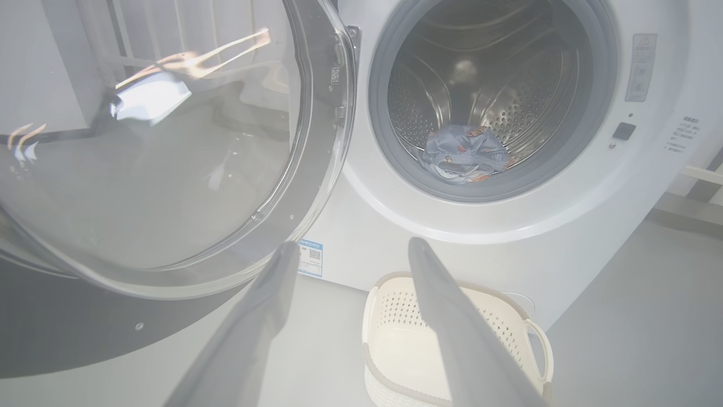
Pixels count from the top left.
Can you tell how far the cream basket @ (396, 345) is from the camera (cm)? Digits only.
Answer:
54.1
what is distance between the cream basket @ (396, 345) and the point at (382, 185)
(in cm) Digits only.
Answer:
32.0
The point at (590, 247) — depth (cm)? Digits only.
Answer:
43.6
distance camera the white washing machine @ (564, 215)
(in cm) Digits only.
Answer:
42.7
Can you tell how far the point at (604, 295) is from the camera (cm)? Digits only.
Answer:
69.5
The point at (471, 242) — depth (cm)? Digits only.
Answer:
48.3
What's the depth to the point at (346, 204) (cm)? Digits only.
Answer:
50.0
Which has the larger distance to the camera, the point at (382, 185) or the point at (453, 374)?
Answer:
point at (382, 185)
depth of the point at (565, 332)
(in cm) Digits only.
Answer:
59.4
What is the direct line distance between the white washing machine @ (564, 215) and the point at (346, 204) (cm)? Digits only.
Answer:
35.4
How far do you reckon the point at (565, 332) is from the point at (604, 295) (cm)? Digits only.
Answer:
21.4
